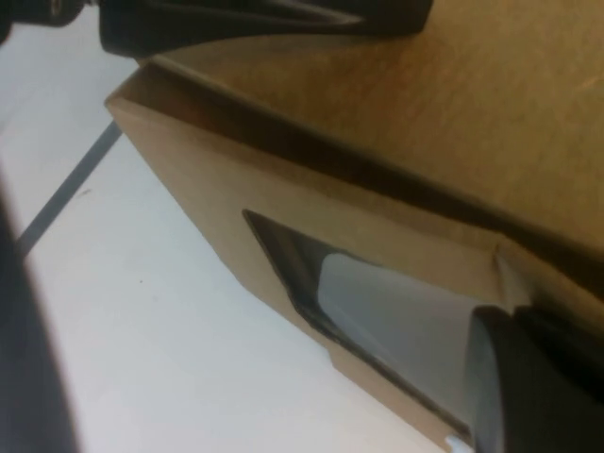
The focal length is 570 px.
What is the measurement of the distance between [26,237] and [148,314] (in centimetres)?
20.3

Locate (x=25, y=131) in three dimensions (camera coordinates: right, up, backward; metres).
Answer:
(-0.337, 0.127, -0.720)

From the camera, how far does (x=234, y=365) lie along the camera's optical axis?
1.448 feet

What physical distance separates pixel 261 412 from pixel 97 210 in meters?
0.300

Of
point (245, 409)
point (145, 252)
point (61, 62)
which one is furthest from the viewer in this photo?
point (61, 62)

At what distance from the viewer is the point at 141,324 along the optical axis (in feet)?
1.619

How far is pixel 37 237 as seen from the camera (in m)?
0.604

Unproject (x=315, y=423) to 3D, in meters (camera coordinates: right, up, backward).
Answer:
(0.015, -0.132, -0.396)

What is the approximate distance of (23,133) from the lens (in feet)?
2.356

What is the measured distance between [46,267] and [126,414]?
20.1 cm

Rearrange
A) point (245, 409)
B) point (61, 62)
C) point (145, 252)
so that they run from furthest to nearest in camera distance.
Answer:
point (61, 62)
point (145, 252)
point (245, 409)

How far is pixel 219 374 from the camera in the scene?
441 mm

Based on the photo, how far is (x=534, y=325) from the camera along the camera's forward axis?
0.095 metres

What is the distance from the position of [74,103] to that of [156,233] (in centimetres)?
27.7

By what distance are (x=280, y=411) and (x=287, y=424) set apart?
10mm

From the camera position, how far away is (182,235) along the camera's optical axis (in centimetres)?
53.8

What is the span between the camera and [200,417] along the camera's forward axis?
1.398ft

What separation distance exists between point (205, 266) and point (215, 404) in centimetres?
12.8

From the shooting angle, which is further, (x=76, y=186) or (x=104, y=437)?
(x=76, y=186)

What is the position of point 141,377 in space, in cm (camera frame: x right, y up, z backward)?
(-12.4, -11.7, -46.3)

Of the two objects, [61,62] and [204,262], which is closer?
[204,262]

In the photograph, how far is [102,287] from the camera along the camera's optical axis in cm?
53.3

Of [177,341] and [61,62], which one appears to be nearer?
[177,341]
